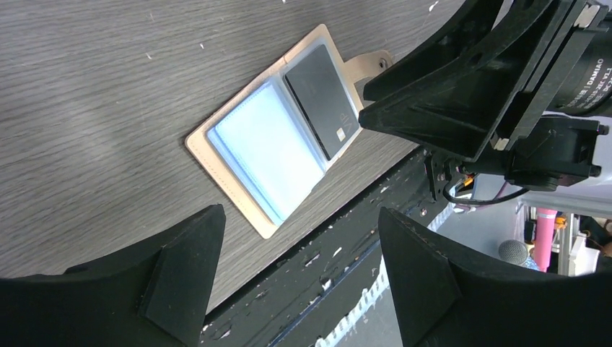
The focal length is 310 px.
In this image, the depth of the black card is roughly 25cm.
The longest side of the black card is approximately 8cm.
